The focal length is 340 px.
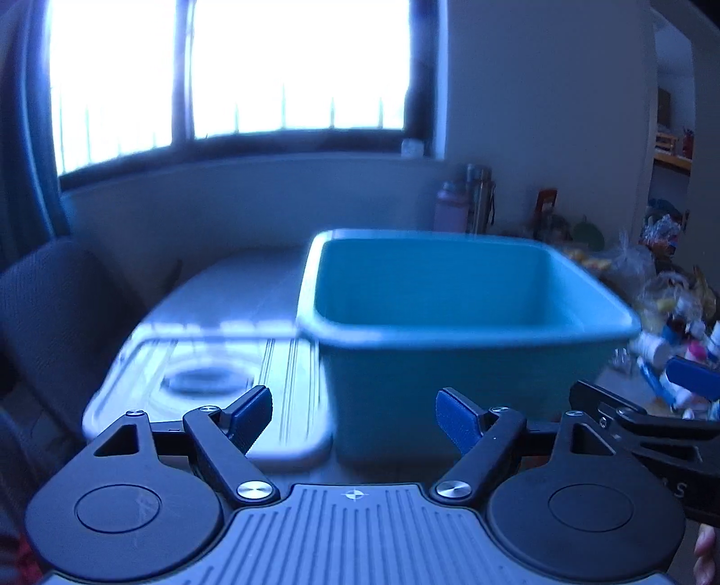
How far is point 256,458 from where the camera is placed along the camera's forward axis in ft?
1.02

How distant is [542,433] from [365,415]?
0.667 feet

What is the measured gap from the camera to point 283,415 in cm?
36.7

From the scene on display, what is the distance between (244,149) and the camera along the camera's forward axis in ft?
2.90

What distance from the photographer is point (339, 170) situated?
810mm

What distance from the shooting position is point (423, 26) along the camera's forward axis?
0.71 meters

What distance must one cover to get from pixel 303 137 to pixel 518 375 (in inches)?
35.35

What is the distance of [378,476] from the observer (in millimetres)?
314

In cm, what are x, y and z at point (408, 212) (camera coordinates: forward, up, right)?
(87.2, 26.4, 14.1)

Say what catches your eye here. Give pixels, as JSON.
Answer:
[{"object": "teal plastic tub", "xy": [468, 331]}]

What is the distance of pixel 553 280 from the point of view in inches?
15.16

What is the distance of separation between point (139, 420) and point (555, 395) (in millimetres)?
323

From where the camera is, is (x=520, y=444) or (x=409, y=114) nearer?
(x=520, y=444)

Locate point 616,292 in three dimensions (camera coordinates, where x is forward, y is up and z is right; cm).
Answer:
(62.6, 4.6, 61.9)

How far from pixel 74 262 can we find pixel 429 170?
1.00 metres

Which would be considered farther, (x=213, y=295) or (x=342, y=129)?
(x=342, y=129)

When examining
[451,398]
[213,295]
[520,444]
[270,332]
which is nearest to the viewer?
[520,444]

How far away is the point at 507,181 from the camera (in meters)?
0.83
